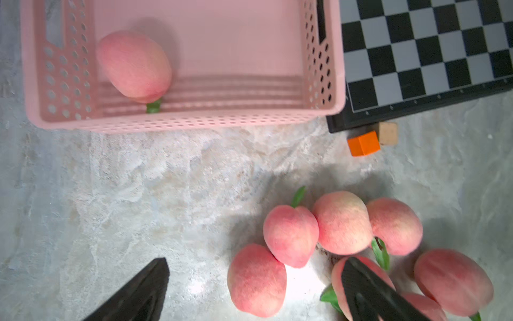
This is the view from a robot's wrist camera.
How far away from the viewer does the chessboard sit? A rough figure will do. The chessboard has a depth from the camera of 27 cm.
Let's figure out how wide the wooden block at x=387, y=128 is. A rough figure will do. The estimated width of the wooden block at x=387, y=128 is 3 cm.
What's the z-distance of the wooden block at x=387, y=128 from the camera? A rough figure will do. The depth of the wooden block at x=387, y=128 is 28 cm.
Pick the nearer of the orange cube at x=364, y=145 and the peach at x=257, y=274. Of the orange cube at x=364, y=145 and the peach at x=257, y=274, nearest the camera position is the peach.
